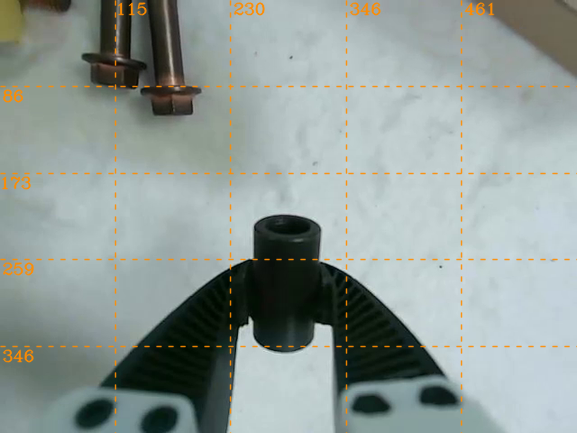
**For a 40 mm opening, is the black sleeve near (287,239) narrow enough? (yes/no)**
Yes.

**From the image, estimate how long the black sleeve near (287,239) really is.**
41 mm.

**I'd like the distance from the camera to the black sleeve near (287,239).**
112 mm.

